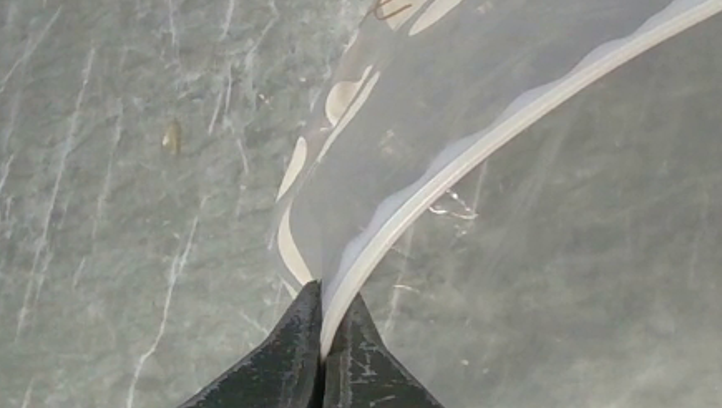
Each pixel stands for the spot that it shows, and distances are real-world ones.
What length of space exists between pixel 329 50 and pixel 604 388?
22.2 centimetres

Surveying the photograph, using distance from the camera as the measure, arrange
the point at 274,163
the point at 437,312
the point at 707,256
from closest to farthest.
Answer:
the point at 707,256
the point at 437,312
the point at 274,163

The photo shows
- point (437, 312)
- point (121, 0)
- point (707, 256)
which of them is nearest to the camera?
point (707, 256)

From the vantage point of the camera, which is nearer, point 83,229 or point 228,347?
point 228,347

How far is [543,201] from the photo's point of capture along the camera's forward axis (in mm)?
347

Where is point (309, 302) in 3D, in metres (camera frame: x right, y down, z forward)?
(-0.009, 0.018, 0.129)

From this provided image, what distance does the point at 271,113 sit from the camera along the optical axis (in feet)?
1.318

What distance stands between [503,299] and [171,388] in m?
0.204

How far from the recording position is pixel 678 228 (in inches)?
12.80

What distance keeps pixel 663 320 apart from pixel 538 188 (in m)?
0.084

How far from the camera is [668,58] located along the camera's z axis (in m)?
0.329

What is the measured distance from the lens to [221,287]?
411mm

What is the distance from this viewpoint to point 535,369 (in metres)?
0.346

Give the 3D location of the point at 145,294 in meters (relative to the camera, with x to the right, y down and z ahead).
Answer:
(-0.129, 0.054, 0.430)

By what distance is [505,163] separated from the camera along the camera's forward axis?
0.354 meters

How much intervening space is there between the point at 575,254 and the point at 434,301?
74 mm

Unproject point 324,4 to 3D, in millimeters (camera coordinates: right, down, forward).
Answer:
(-20, -109, 392)

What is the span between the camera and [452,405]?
1.182ft

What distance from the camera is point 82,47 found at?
0.452 meters

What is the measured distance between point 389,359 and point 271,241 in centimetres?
30.0

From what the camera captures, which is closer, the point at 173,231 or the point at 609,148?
the point at 609,148

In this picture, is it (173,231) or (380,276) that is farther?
(173,231)

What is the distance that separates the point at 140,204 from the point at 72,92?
3.52 inches
